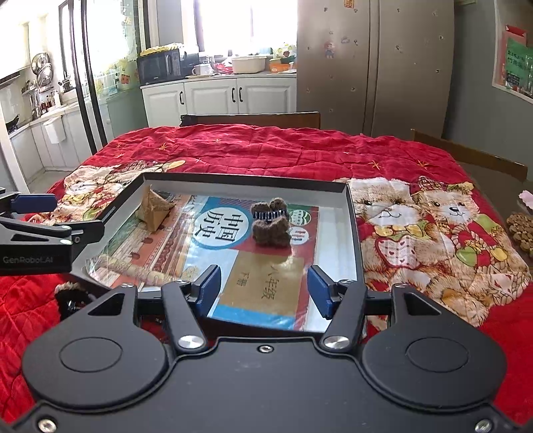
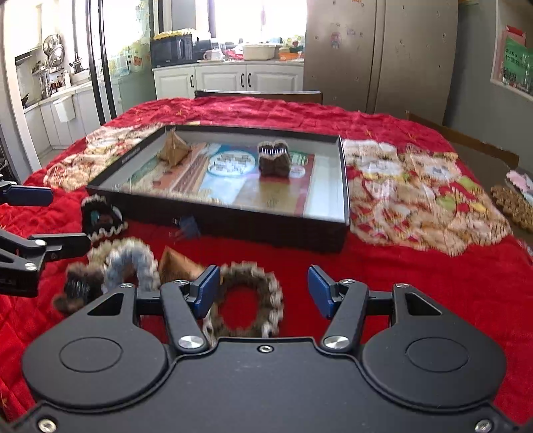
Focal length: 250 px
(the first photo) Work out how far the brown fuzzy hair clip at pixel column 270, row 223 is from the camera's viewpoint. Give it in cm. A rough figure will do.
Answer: Seen from the camera, the brown fuzzy hair clip at pixel column 270, row 223 lies at a depth of 27 centimeters.
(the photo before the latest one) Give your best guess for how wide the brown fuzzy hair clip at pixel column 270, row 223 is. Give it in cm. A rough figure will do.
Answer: The physical width of the brown fuzzy hair clip at pixel column 270, row 223 comes out to 4 centimeters.
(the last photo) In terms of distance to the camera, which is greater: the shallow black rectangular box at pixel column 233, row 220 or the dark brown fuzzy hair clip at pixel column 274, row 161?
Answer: Of the shallow black rectangular box at pixel column 233, row 220 and the dark brown fuzzy hair clip at pixel column 274, row 161, the camera is farther from the dark brown fuzzy hair clip.
